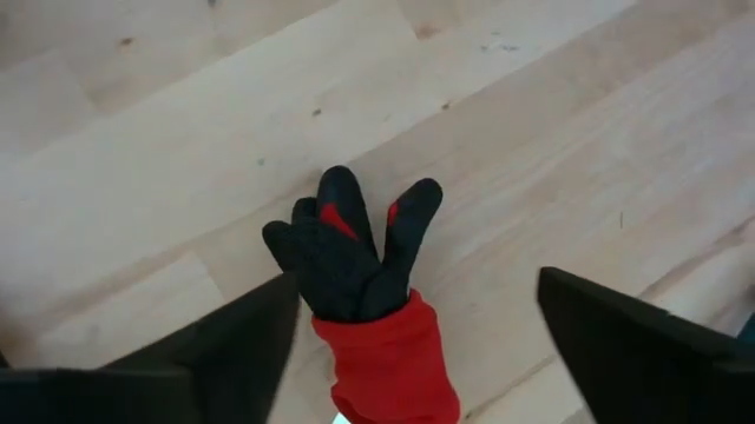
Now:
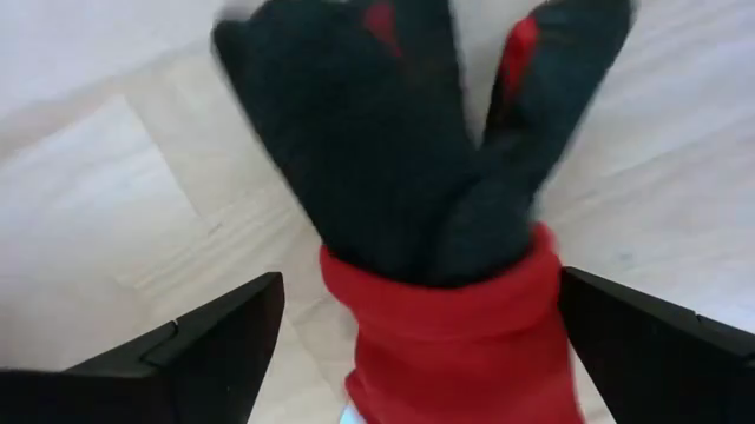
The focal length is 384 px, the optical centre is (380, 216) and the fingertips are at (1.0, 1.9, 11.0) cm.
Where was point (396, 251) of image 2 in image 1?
[346, 311]
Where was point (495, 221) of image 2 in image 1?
[390, 289]
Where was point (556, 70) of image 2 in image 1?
[406, 224]
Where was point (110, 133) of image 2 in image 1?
[183, 271]
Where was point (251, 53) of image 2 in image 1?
[283, 241]
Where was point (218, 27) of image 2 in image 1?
[265, 227]
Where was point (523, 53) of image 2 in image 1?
[392, 219]
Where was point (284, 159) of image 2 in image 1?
[295, 279]
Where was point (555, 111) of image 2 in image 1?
[410, 239]
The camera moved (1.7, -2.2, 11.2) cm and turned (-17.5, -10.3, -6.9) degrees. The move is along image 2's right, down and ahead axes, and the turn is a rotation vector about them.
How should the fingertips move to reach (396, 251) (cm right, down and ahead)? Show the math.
Same point in image 1: (346, 311)
Lens distortion: small
Corrected for the turn = (346, 311) rotated by (17.5, 10.3, 6.9) degrees = (412, 191)
Parallax in y = 191 - 251 = -60 px
Pixels from centre = 191 - 216 = -25 px
Depth = (focal length * move down - pixels from centre * move ahead) / parallax = (384 * (-2.2) - (-25) * 11.2) / (-60) = (-844.8 - (-280)) / (-60) = -564.8 / (-60) = 9.4 cm
Right of the camera = (x - centre x) * depth / focal length = (396 - 380) * 9.4 / 384 = 0.4 cm
Down from the camera = (y - centre y) * depth / focal length = (251 - 216) * 9.4 / 384 = 0.9 cm
From the fingertips = (right, down, depth) - fingertips = (0.4, 0.9, 9.4) - (1.0, 1.9, 11.0) = (-0.6, -1.0, -1.6) cm
Is that point where the fingertips would close? maybe
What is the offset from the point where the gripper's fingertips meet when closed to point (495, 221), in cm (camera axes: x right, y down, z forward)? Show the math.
Same point in image 1: (390, 289)
Lens distortion: small
Corrected for the turn = (390, 289) rotated by (17.5, 10.3, 6.9) degrees = (458, 176)
Parallax in y = 176 - 221 = -45 px
Pixels from centre = 176 - 216 = -40 px
Depth = (focal length * move down - pixels from centre * move ahead) / parallax = (384 * (-2.2) - (-40) * 11.2) / (-45) = (-844.8 - (-448)) / (-45) = -396.8 / (-45) = 8.8 cm
Right of the camera = (x - centre x) * depth / focal length = (495 - 380) * 8.8 / 384 = 2.6 cm
Down from the camera = (y - centre y) * depth / focal length = (221 - 216) * 8.8 / 384 = 0.1 cm
From the fingertips = (right, down, depth) - fingertips = (2.6, 0.1, 8.8) - (1.0, 1.9, 11.0) = (1.6, -1.8, -2.2) cm
Is that point where the fingertips would close? no
